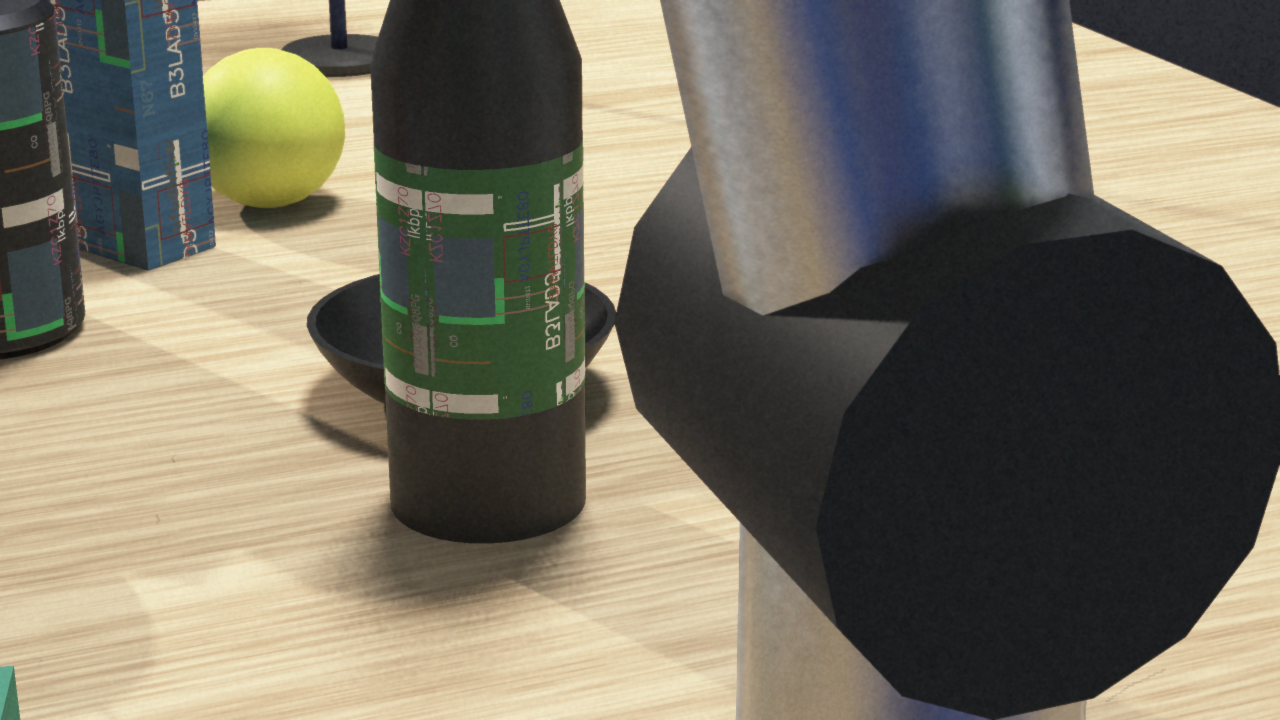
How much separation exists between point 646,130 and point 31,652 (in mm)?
520

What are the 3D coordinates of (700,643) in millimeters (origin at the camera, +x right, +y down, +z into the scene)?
(16, 77, 599)

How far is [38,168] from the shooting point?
2.521ft

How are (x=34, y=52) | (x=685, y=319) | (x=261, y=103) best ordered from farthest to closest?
(x=261, y=103) → (x=34, y=52) → (x=685, y=319)

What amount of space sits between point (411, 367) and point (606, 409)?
0.12 metres

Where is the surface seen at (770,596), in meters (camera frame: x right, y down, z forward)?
(0.022, 0.040, 0.375)

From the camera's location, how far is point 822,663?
369 mm

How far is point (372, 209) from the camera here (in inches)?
37.04

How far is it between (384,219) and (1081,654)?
1.071 feet

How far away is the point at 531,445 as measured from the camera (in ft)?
2.12

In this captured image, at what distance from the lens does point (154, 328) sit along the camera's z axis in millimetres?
813

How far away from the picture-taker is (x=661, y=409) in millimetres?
390

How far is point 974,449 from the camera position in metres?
0.33

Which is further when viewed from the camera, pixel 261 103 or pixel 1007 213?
pixel 261 103

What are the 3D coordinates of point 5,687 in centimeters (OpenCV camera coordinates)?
(-14.8, 7.6, 51.6)

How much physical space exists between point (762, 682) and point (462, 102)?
26.3 cm

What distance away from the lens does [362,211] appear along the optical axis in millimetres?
938

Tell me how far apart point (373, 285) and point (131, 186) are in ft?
0.45

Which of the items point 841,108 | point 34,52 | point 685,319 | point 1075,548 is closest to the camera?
point 841,108

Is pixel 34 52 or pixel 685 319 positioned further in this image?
pixel 34 52

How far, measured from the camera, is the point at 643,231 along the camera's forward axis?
39.2 cm

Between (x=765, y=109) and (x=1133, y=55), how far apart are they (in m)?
0.90
